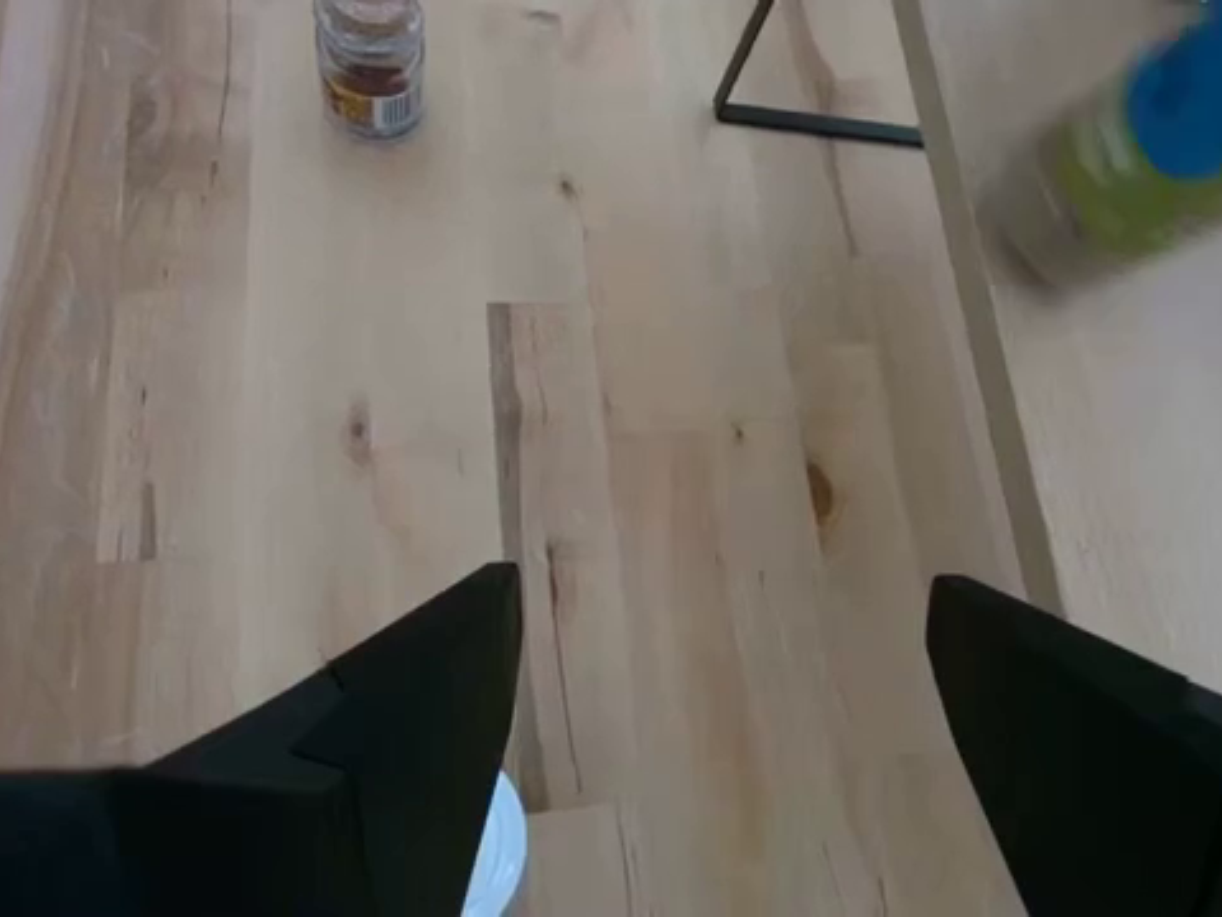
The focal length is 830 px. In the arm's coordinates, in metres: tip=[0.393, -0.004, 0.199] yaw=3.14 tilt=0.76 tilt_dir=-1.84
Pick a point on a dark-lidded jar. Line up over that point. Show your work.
Dark-lidded jar: pixel (362, 39)
Where the gripper would land: (540, 715)
Gap right in the image ≈ -0.086 m
Gap up in the image ≈ 0.235 m
Image right, in the arm's axes = (cos(yaw), sin(yaw)) = (cos(3.14), sin(3.14)) = (-1.000, 0.002)
Image up, in the arm's axes = (-sin(yaw), cos(yaw)) = (-0.002, -1.000)
Move = gap right · image right + gap up · image up = -0.086 · (-1.000, 0.002) + 0.235 · (-0.002, -1.000) = (0.086, -0.235) m
Target = tip + move = (0.393, -0.004) + (0.086, -0.235) = (0.479, -0.239) m
Length of the move = √(0.086² + (-0.235)²) = 0.250 m
Lined up before moving (within 0.02 m)? 0.250 ≥ 0.02, so no
